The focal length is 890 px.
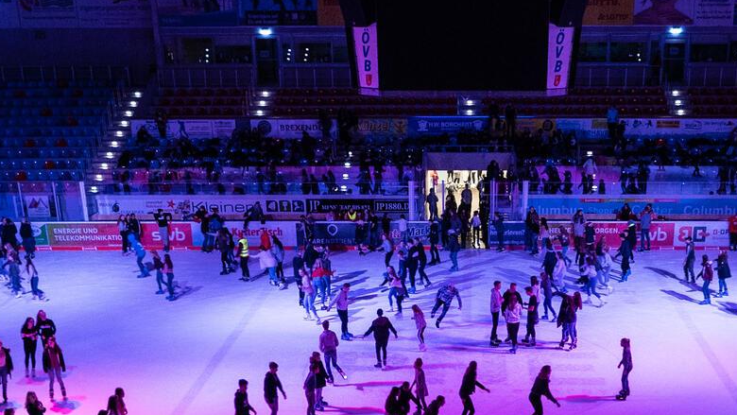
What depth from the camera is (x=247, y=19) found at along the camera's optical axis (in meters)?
34.1

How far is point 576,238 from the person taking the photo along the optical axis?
21638mm

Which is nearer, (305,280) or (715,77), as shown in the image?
(305,280)

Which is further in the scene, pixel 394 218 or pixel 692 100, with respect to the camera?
pixel 692 100

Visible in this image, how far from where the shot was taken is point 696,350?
1623 centimetres

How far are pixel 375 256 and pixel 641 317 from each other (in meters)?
8.68

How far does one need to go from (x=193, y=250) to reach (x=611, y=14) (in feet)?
55.8

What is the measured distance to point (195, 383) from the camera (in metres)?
15.4

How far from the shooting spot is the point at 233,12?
3417 centimetres

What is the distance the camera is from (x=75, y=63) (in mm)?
36444

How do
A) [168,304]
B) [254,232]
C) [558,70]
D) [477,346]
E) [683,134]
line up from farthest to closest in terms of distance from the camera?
[683,134], [254,232], [168,304], [477,346], [558,70]

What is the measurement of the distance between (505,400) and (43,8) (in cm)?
2724

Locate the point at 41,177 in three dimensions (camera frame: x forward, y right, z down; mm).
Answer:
(30923, -10742, -889)

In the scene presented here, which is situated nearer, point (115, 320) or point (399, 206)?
point (115, 320)

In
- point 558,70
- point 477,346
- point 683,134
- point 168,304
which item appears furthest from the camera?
point 683,134

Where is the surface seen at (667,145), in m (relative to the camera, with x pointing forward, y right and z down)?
(31.24, 10.69, -2.19)

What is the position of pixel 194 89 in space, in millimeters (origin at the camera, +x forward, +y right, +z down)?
(35709, -6579, -4429)

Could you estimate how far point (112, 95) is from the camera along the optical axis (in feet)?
114

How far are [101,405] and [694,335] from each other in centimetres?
1112

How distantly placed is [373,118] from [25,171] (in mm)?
12046

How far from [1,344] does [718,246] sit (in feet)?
63.4

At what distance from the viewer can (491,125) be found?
3168 cm

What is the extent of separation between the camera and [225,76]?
35.8 metres
